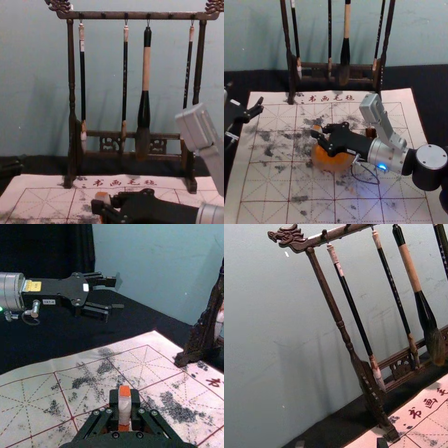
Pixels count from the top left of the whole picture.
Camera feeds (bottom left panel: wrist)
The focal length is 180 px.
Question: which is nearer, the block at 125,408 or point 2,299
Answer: The block at 125,408.

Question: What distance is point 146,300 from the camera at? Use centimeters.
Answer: 59.7 cm.

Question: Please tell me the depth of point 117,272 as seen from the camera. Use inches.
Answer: 27.9 in.

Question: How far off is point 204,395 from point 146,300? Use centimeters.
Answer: 39.1 cm.

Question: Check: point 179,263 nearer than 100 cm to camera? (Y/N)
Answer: Y.

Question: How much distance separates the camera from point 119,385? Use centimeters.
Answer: 28.5 cm.

